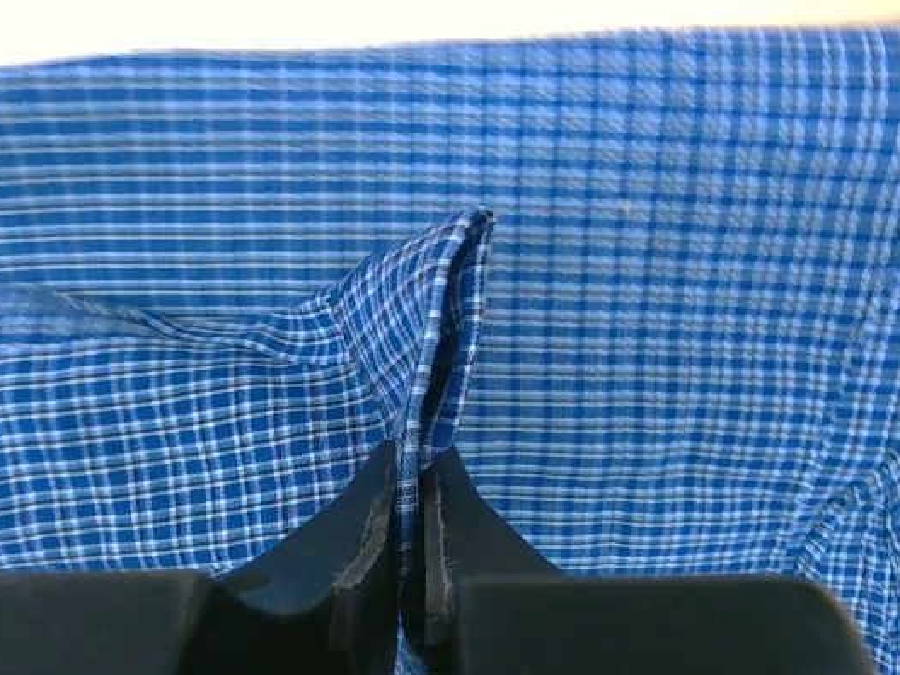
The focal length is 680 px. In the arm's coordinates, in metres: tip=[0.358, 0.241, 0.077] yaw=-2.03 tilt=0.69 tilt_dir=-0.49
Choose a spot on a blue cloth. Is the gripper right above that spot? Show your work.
Blue cloth: pixel (728, 377)
Going straight down, the gripper lands at: (417, 456)
Error right in the picture ≈ 0.088 m
Error up in the picture ≈ 0.008 m
Picture right, in the arm's axes = (cos(yaw), sin(yaw)) = (cos(-2.03), sin(-2.03)) = (-0.443, -0.896)
Picture up, in the arm's axes = (-sin(yaw), cos(yaw)) = (0.896, -0.443)
Move = error right · picture right + error up · picture up = 0.088 · (-0.443, -0.896) + 0.008 · (0.896, -0.443) = (-0.032, -0.082) m
Goal = tip + move = (0.358, 0.241) + (-0.032, -0.082) = (0.326, 0.159) m
Length of the move = √((-0.032)² + (-0.082)²) = 0.088 m
Lined up (within 0.02 m)? 0.088 ≥ 0.02, so no
